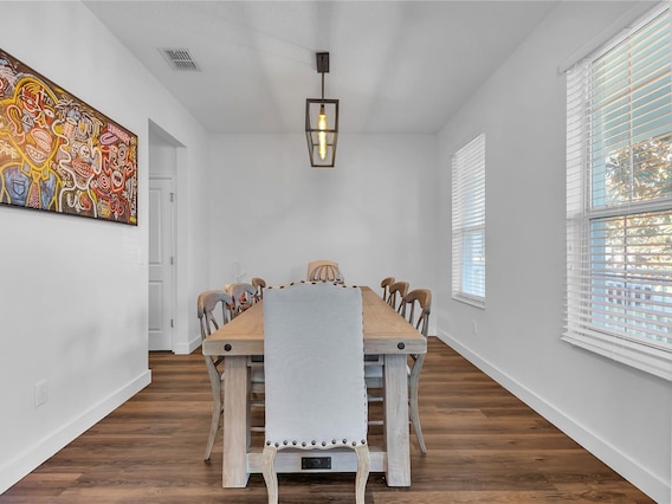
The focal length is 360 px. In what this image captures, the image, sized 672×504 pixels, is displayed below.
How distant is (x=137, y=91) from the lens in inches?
116

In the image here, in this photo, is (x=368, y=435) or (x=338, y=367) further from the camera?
(x=368, y=435)

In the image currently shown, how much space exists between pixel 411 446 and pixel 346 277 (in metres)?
2.87

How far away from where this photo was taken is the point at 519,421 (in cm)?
239

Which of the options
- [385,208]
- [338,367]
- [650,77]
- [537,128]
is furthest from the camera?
[385,208]

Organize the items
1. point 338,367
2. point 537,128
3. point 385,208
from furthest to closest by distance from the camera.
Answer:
point 385,208
point 537,128
point 338,367

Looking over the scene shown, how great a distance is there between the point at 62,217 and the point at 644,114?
3.17 metres

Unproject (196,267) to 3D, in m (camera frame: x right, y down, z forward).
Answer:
(-1.68, 0.19, 4.27)

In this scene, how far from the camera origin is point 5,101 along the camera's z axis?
168 centimetres

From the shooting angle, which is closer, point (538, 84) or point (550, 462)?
point (550, 462)

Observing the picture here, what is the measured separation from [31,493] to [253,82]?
10.6 ft

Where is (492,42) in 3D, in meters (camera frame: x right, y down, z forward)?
(1.19, -1.60, 2.75)

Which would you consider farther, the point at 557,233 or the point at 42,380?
the point at 557,233

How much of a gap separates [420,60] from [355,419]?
111 inches

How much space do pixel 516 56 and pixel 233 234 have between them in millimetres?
3627

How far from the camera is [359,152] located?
4.80 meters

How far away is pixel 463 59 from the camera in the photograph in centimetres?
301

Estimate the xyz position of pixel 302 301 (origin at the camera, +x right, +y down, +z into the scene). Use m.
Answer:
(-0.13, 0.19, 1.40)

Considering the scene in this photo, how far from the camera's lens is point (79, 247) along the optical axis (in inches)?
87.6

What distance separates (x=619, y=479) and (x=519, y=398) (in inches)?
38.1

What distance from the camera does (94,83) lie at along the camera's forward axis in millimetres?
2384

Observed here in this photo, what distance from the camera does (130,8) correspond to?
232cm

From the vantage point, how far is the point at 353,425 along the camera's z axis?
1466mm
